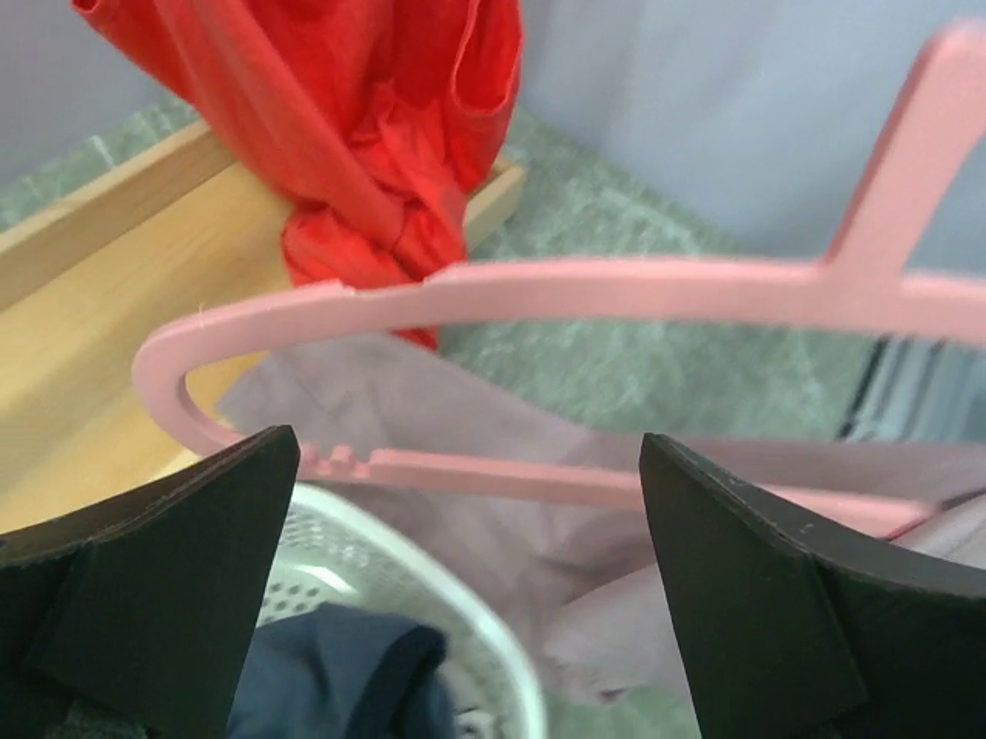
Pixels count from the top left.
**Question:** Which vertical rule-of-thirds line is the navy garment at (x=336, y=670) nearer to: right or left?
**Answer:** Left

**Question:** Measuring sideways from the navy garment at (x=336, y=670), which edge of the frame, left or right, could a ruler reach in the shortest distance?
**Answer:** Left

